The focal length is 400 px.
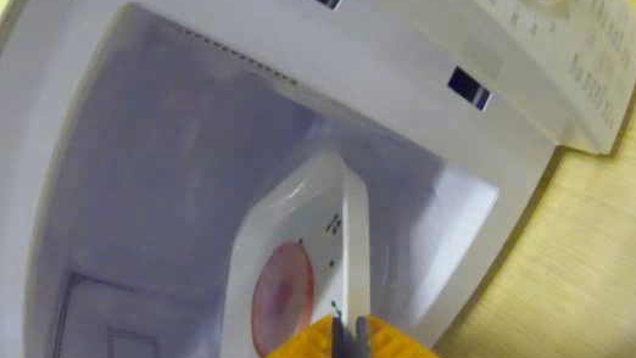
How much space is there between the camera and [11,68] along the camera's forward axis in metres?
0.083

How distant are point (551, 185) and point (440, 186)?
68 millimetres

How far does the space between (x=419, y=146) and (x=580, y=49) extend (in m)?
0.084

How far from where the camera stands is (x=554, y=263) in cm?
17.7

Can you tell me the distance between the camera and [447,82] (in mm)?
146

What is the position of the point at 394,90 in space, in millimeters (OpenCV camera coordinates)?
(28, -37, 140)

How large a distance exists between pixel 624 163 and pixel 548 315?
3.94 inches

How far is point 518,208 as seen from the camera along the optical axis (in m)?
0.189

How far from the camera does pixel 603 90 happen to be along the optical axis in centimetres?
14.0

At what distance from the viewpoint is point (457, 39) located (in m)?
0.124

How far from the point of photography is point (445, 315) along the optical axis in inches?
7.88

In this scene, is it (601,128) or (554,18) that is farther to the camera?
(601,128)

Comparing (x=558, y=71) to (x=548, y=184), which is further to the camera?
(x=548, y=184)

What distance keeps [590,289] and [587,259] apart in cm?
1.8

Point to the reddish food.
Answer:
(283, 292)

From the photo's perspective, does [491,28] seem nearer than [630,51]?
Yes

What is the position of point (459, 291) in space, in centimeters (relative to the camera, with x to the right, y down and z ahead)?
(7.7, 7.0, 19.5)

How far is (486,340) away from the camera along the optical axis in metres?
0.191
